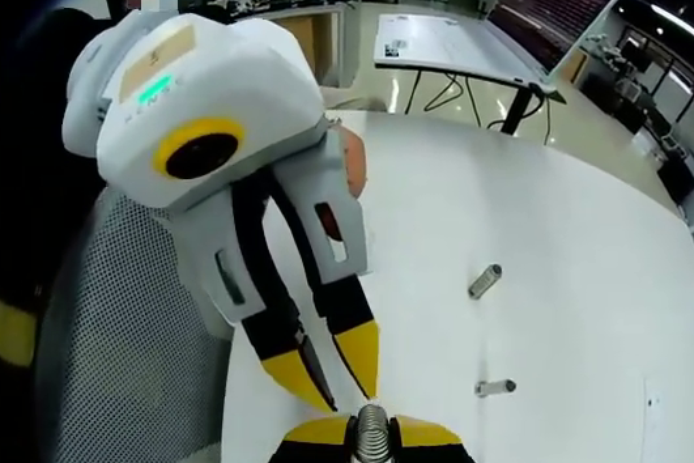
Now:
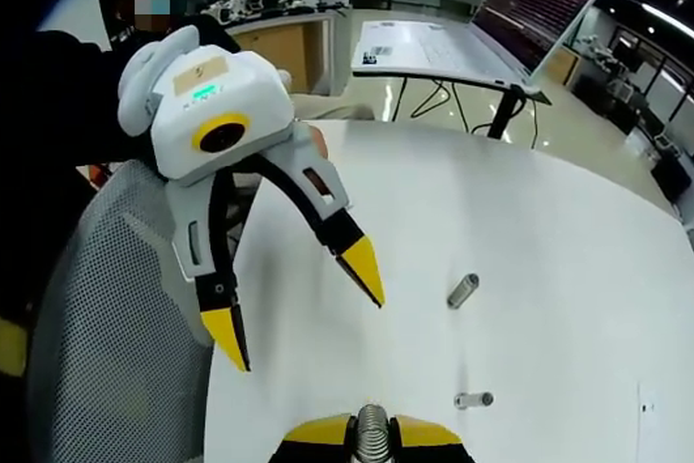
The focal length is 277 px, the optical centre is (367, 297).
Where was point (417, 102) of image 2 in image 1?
[430, 96]
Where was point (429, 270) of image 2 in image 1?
[450, 260]
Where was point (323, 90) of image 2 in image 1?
[332, 82]
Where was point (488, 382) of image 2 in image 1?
[507, 371]
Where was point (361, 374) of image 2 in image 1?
[385, 362]
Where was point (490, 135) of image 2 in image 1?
[504, 130]
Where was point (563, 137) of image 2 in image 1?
[570, 134]
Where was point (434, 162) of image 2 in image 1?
[452, 156]
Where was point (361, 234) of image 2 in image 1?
moved
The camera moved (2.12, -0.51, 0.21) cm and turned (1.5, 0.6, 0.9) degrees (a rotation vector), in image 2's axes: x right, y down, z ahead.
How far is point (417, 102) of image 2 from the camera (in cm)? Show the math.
In image 1: (430, 96)
Lens distortion: too large to triangulate
Depth ≈ 170.3 cm
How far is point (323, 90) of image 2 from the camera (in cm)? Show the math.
In image 1: (332, 82)
Lens distortion: too large to triangulate
Depth ≈ 159.9 cm
